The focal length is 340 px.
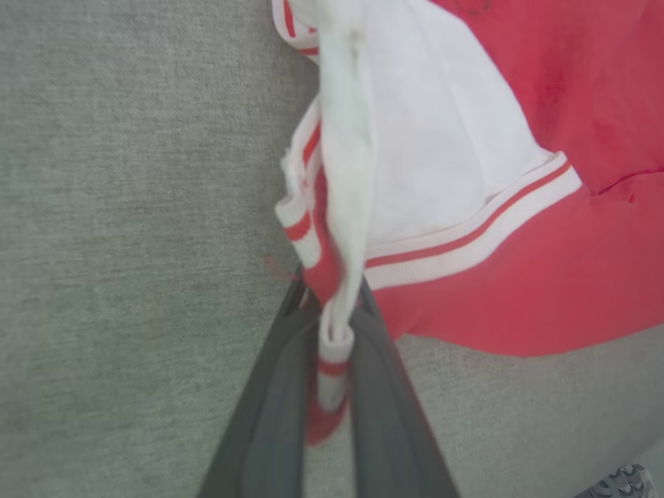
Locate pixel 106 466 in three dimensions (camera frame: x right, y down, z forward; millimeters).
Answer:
(-72, 70, 109)

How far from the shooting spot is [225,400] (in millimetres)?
120

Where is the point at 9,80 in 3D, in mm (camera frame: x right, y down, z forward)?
(-102, -53, 103)

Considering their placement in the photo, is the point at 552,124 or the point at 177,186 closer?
the point at 177,186

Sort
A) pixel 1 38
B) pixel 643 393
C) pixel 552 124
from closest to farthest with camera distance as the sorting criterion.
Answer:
1. pixel 1 38
2. pixel 552 124
3. pixel 643 393

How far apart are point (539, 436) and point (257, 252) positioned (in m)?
0.17

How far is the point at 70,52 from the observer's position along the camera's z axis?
0.11m

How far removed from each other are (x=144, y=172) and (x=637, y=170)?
255mm

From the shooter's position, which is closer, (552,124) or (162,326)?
(162,326)

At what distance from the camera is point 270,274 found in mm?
124

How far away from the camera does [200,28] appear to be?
121 millimetres

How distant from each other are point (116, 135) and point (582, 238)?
0.21 metres

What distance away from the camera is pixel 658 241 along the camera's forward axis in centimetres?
19.1

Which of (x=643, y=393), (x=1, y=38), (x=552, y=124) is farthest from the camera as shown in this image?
(x=643, y=393)

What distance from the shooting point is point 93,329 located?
10.8 cm

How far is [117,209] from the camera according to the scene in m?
0.11

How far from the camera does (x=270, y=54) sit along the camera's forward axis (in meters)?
0.13

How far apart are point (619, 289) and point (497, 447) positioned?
0.11m

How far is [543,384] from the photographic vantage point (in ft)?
0.56

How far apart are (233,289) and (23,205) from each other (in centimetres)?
6.8

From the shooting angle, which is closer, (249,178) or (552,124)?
(249,178)

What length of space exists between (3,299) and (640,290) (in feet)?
0.97

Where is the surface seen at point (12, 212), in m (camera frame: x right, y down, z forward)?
(-0.097, -0.011, 0.102)
